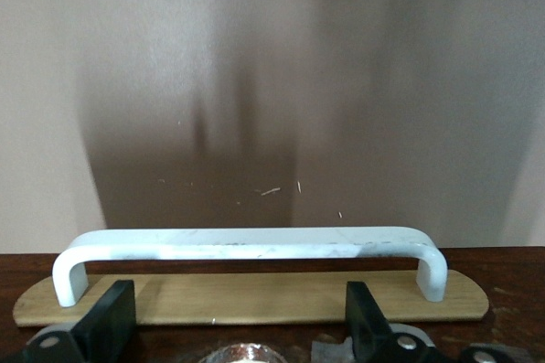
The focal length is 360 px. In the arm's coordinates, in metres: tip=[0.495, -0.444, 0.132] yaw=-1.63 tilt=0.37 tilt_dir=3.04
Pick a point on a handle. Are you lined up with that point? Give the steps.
Handle: at (251, 245)
Going straight down, the gripper lands at: (240, 290)
Offset right in the image ~ 0.006 m
Offset up in the image ~ 0.028 m
Image right, in the arm's axes = (cos(yaw), sin(yaw)) = (cos(-1.63), sin(-1.63)) = (-0.059, -0.998)
Image up, in the arm's axes = (-sin(yaw), cos(yaw)) = (0.998, -0.059)
Move = offset right * image right + offset up * image up = 0.006 * (-0.059, -0.998) + 0.028 * (0.998, -0.059) = (0.028, -0.008) m
Goal = tip + move = (0.495, -0.444) + (0.028, -0.008) = (0.523, -0.452) m
Length of the move = sqrt(0.028**2 + (-0.008)**2) = 0.029 m
Lined up (within 0.02 m)? 0.029 >= 0.02, so no
